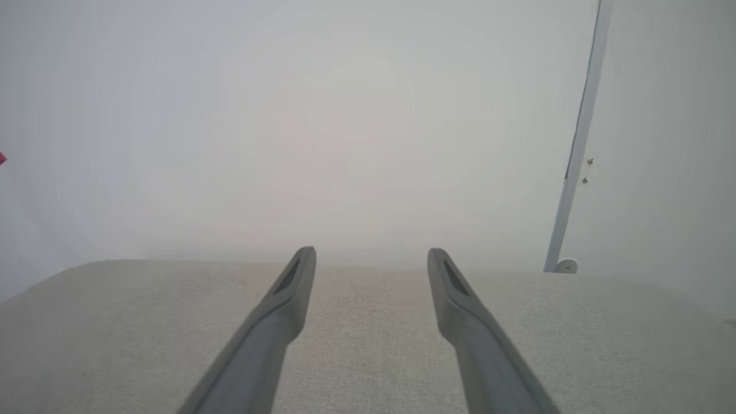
What's the camera depth reading for the surface at (x=512, y=52)? Give it in centimeters. Tell me briefly. Answer: Close to 45.8 cm.
Find the distance between the surface at (x=666, y=53) and the camera. Give it in centimeters. Tell me briefly. Answer: Estimated at 44.9 cm.
what is distance between the surface at (x=666, y=53) and the surface at (x=471, y=138)
Give it in centimeters. Tell me briefly. Answer: Looks like 35.5 cm.
Roughly how far is the surface at (x=595, y=34) from the surface at (x=292, y=76) in the actual scene? Give it in centimeters. Tell me briefly. Answer: About 51.4 cm.
Quick one: depth of the surface at (x=372, y=177)? Give it in centimeters. Tell me briefly. Answer: Depth: 55.4 cm.
